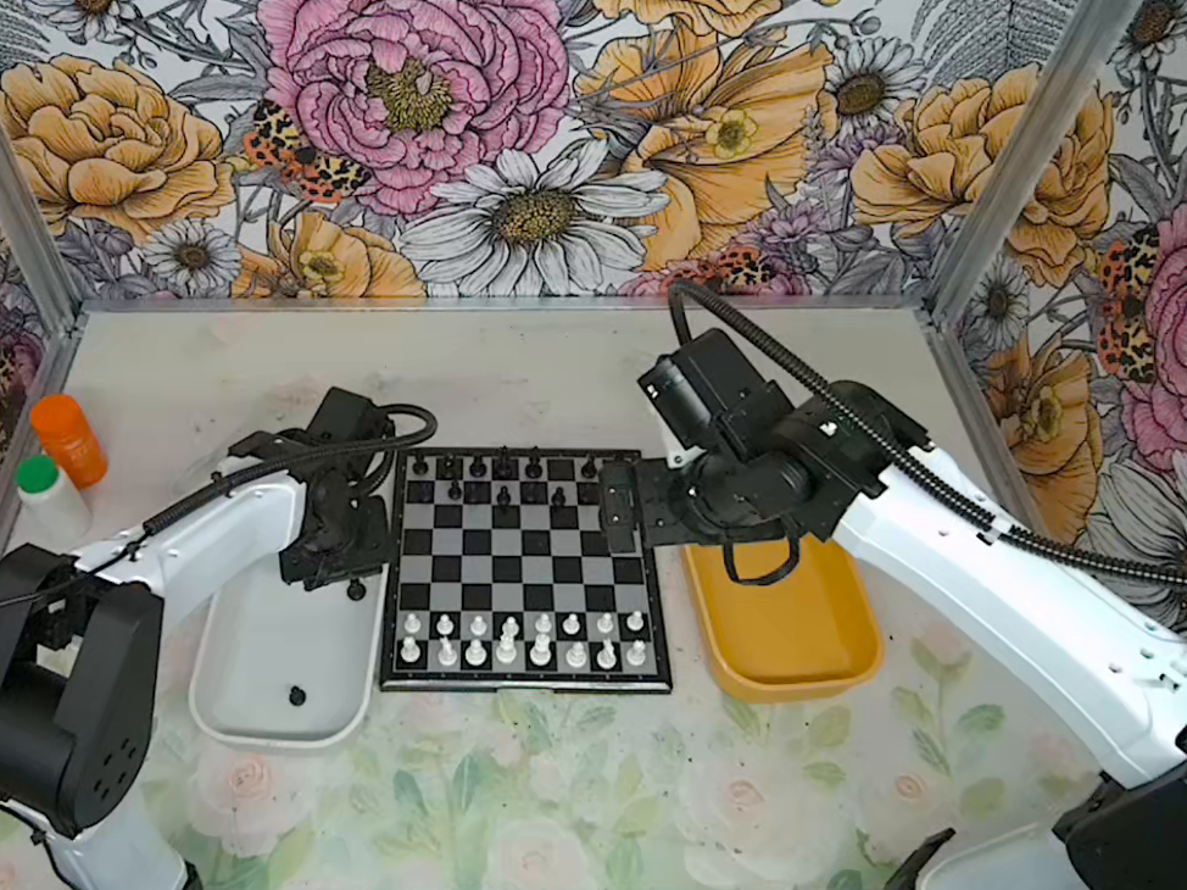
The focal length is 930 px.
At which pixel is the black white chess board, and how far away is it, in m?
(503, 568), 0.972 m
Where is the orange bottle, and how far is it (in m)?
(66, 432), 1.002 m
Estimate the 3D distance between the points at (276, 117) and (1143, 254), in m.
0.929
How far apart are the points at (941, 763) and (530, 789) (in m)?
0.384
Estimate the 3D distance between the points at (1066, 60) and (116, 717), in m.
1.109
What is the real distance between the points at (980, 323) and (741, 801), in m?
0.733
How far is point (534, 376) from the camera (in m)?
1.171
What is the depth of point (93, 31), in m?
0.995
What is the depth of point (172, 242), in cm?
121.2
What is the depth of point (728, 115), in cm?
108.0
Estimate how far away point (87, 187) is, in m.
1.145
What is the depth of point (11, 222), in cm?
114.2
